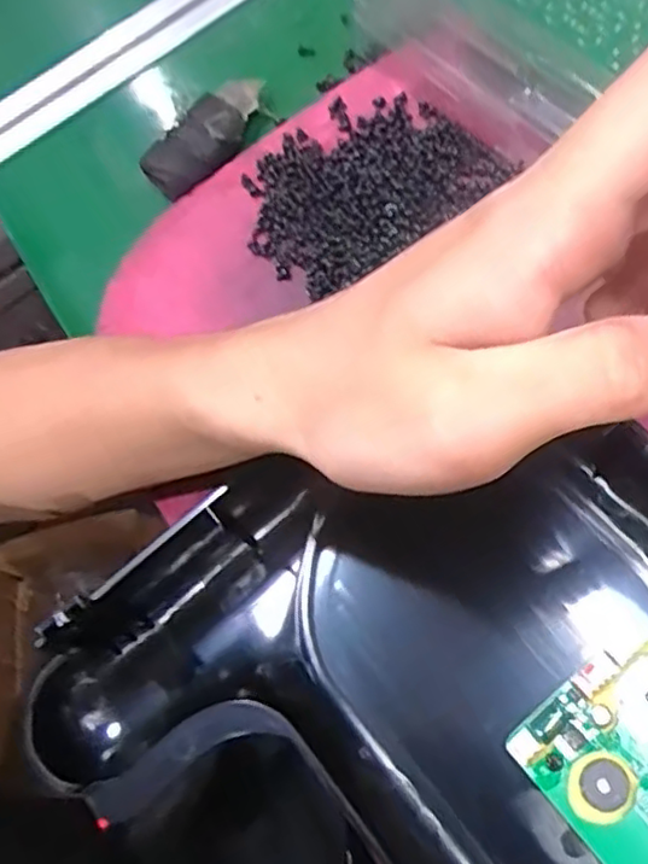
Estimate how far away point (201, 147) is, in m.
0.34
